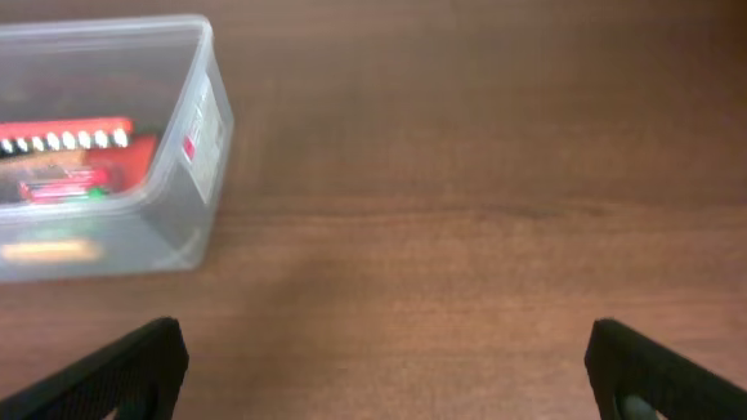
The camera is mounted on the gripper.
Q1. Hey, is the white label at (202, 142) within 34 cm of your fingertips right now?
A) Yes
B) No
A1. A

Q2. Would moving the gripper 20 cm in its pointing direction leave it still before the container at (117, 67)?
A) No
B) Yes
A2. B

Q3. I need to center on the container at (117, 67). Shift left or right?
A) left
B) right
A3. A

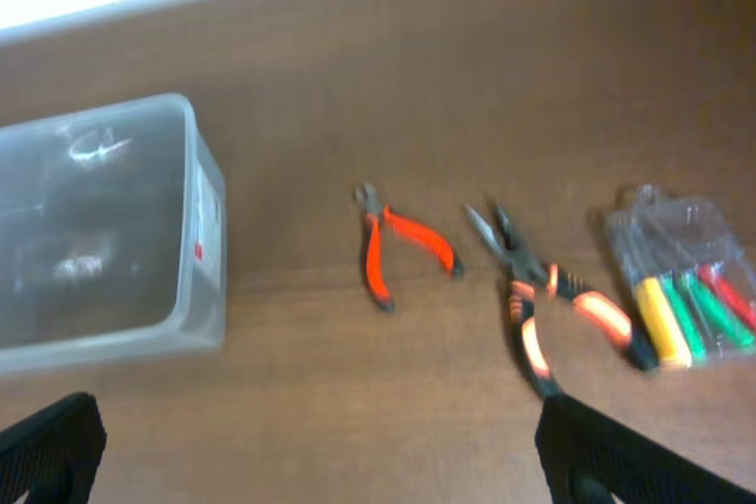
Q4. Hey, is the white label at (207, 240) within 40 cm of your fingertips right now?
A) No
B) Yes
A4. B

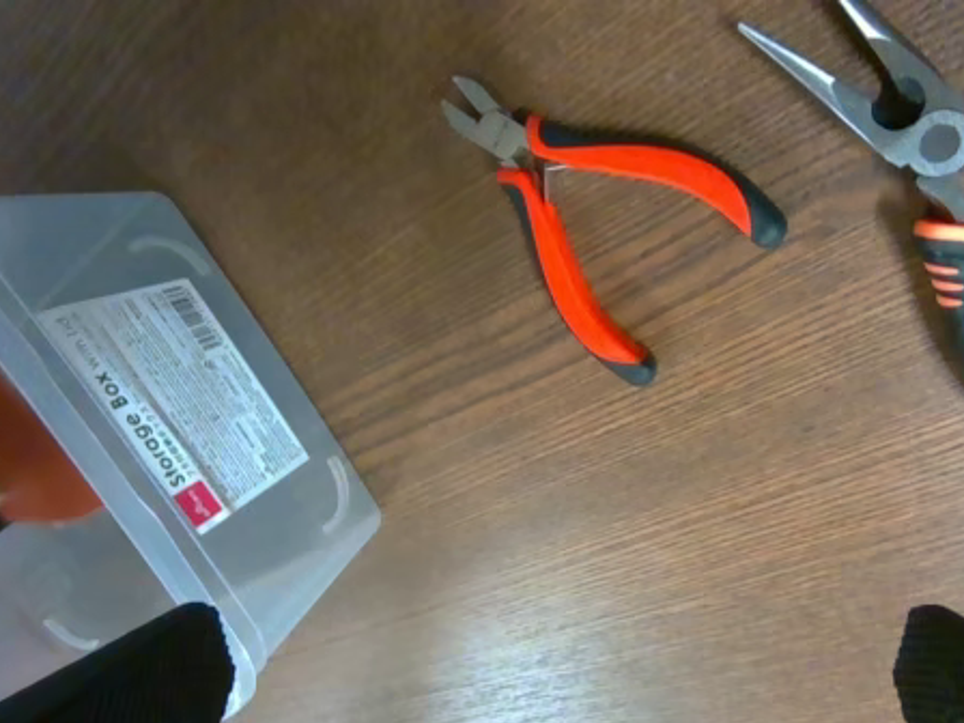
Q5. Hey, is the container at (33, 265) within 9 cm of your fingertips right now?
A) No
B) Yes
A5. A

